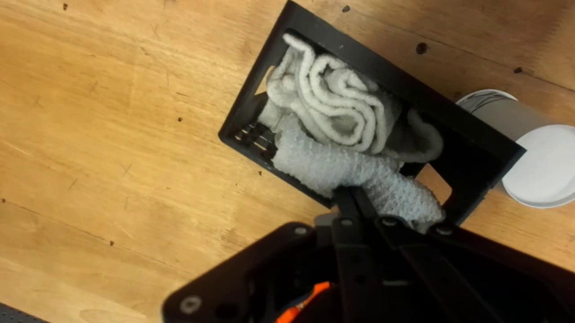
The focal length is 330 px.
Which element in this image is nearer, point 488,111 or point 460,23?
point 488,111

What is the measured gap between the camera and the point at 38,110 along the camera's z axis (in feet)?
1.103

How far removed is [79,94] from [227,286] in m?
0.316

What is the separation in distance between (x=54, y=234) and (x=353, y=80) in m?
0.390

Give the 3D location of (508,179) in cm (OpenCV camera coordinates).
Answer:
(13.1, 1.0, 19.7)

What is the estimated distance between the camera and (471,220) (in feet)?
0.990

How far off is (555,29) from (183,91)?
0.307 metres

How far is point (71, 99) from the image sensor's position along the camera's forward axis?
32.8cm

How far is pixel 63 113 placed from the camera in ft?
1.092

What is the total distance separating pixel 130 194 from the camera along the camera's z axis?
1.142ft

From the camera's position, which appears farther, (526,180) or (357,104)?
(526,180)

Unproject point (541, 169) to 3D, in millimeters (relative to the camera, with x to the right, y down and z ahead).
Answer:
(149, 4, 195)

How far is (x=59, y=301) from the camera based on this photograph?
406 mm

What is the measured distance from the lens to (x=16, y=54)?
1.058ft

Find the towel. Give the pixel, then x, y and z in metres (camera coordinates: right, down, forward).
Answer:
(341, 163), at (0.026, 0.000, 0.161)

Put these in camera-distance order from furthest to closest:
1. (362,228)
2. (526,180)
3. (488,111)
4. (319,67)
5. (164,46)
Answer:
(164,46), (488,111), (526,180), (319,67), (362,228)

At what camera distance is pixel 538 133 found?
0.188 meters

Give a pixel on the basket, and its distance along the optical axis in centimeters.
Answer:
(386, 73), 14.8 centimeters

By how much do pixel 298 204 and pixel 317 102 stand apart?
0.572 feet
